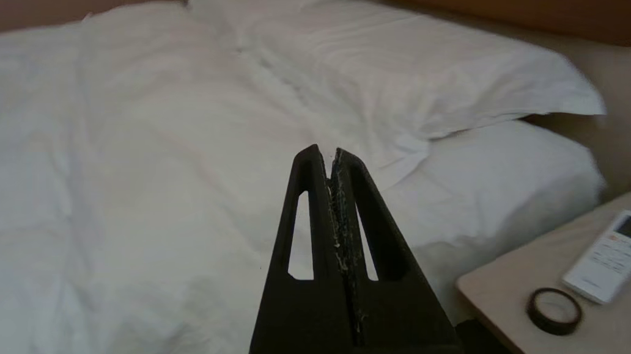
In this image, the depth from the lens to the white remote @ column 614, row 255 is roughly 54.9 cm.
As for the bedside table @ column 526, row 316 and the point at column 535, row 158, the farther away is the point at column 535, row 158.
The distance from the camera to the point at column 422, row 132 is 64.5 cm.
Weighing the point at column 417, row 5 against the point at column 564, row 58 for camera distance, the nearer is the point at column 564, row 58.
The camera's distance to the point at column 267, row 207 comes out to 46.3 cm.
